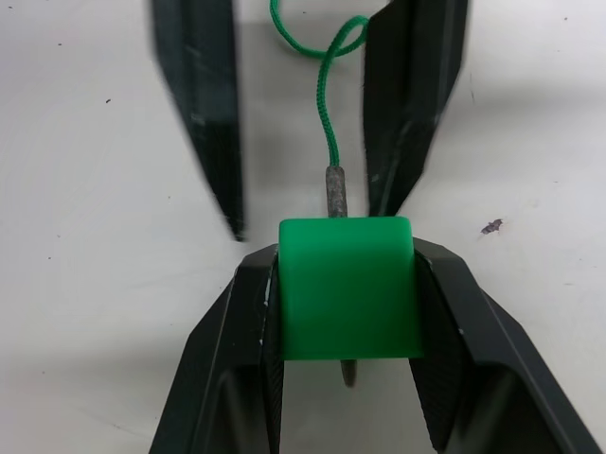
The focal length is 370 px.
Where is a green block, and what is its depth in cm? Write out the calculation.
Position in the image: (346, 267)
Opposite edges: (347, 218), (352, 358)
Size in pixels = √((352 − 347)² + (358 − 218)²) = 140 px
Real size ≈ 2.9 cm
Depth = focal length × real size / size in pixels = 370 × 2.9 / 140 = 7.7 cm
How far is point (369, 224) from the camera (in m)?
0.080
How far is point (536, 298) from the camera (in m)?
0.103
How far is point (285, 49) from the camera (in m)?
0.114
